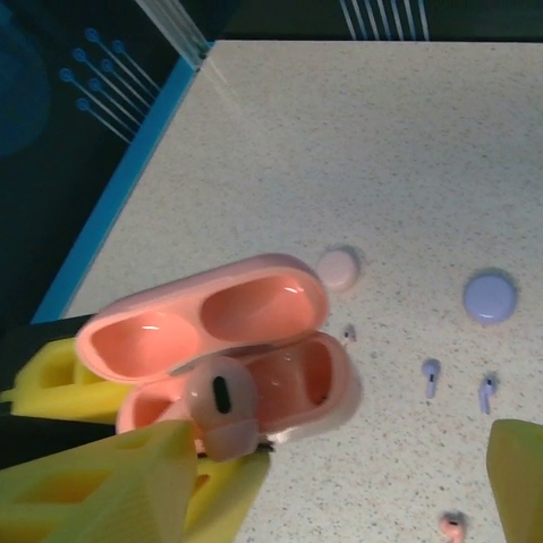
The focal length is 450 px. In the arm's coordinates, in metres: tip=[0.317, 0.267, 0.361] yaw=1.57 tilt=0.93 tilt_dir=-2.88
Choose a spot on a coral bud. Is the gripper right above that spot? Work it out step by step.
Coral bud: pixel (455, 525)
Going straight down, the gripper lands at: (469, 469)
Gap right in the image ≈ -0.016 m
Gap up in the image ≈ -0.044 m
Image right, in the arm's axes = (cos(yaw), sin(yaw)) = (cos(1.57), sin(1.57)) = (0.001, 1.000)
Image up, in the arm's axes = (-sin(yaw), cos(yaw)) = (-1.000, 0.001)
Move = gap right * image right + gap up * image up = -0.016 * (0.001, 1.000) + (-0.044) * (-1.000, 0.001) = (0.044, -0.016) m
Goal = tip + move = (0.317, 0.267) + (0.044, -0.016) = (0.361, 0.251) m
Length of the move = sqrt(0.044^2 + (-0.016)^2) = 0.047 m
Lined up (within 0.02 m)? 0.047 >= 0.02, so no
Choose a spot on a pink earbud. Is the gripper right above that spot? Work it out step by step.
Pink earbud: pixel (221, 402)
Going straight down, the gripper lands at: (469, 469)
Gap right in the image ≈ -0.028 m
Gap up in the image ≈ 0.009 m
Image right, in the arm's axes = (cos(yaw), sin(yaw)) = (cos(1.57), sin(1.57)) = (0.001, 1.000)
Image up, in the arm's axes = (-sin(yaw), cos(yaw)) = (-1.000, 0.001)
Move = gap right * image right + gap up * image up = -0.028 * (0.001, 1.000) + 0.009 * (-1.000, 0.001) = (-0.009, -0.028) m
Goal = tip + move = (0.317, 0.267) + (-0.009, -0.028) = (0.308, 0.239) m
Length of the move = sqrt((-0.009)^2 + (-0.028)^2) = 0.029 m
Lined up (within 0.02 m)? 0.029 >= 0.02, so no
